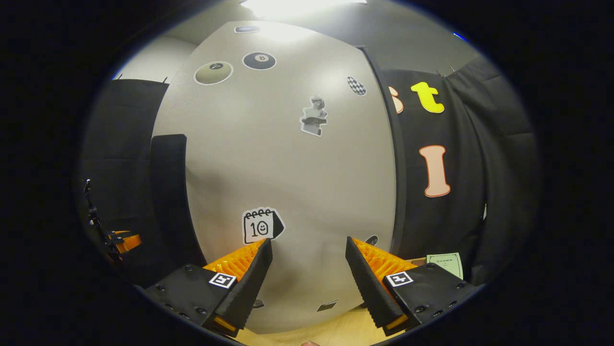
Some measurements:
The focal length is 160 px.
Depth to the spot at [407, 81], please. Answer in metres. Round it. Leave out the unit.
0.65
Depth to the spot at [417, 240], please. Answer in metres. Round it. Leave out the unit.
0.62
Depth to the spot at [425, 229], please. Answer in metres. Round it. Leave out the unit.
0.61
